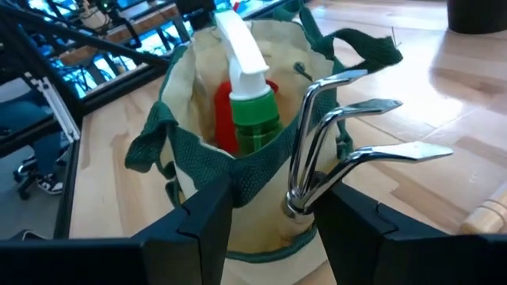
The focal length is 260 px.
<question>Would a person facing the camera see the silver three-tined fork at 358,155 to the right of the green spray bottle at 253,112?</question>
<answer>no</answer>
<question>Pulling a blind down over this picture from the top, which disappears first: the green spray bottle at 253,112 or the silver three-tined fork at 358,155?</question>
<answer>the green spray bottle</answer>
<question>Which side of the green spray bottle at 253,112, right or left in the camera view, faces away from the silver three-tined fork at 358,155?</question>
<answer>left</answer>
